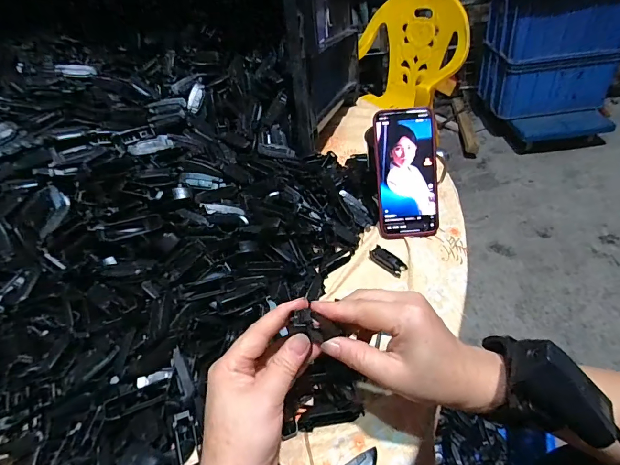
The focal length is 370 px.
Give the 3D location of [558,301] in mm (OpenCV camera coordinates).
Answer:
(890, 248, 1250)

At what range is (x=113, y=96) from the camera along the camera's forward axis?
1.743 ft

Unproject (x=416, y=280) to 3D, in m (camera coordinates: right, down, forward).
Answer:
(0.123, 0.055, 0.418)

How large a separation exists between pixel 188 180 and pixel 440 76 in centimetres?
123.6

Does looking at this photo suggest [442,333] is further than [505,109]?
No

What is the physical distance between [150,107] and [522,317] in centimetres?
128.8

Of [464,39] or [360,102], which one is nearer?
[360,102]

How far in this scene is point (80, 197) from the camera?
43.5 centimetres

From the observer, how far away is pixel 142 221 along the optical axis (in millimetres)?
406

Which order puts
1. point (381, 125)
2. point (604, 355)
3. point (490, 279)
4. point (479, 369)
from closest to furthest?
point (479, 369), point (381, 125), point (604, 355), point (490, 279)

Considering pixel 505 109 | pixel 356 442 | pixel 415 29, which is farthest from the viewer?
pixel 505 109

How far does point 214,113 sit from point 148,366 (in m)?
0.336

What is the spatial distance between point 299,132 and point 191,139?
5.77 inches

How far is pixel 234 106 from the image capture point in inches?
21.01

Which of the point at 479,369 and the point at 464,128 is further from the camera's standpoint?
the point at 464,128

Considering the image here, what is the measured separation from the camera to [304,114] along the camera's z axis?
1.726 ft

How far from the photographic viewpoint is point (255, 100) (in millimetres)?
530

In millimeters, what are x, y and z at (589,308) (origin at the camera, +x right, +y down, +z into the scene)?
(975, 264, 1208)

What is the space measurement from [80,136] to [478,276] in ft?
4.384

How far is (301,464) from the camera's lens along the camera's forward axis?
31.2 cm

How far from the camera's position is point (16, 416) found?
350 millimetres

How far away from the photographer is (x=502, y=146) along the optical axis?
6.692 ft

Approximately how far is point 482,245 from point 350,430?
1370 millimetres
